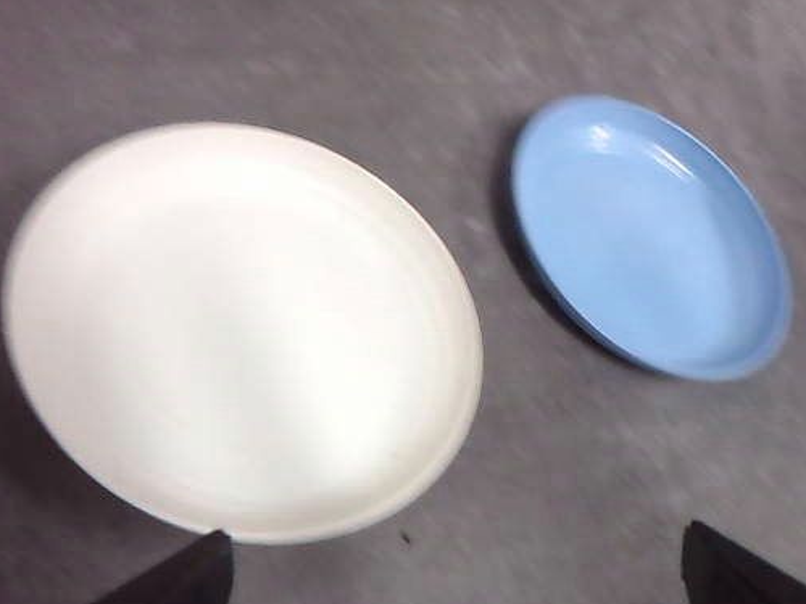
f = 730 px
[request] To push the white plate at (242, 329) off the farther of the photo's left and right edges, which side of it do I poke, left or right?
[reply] left
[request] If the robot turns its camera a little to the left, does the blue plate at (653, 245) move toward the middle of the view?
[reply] no
